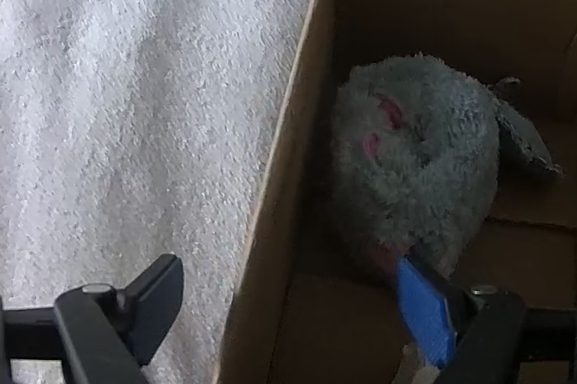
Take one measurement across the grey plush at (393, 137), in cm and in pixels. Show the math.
Physical size ≈ 7.9 cm
Edge pixels: (342, 82), (479, 228)
Size in the image = √((479 − 342)² + (228 − 82)²) = 200 px
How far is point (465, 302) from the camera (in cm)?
9.9
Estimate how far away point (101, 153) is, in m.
0.269
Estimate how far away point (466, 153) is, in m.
0.180
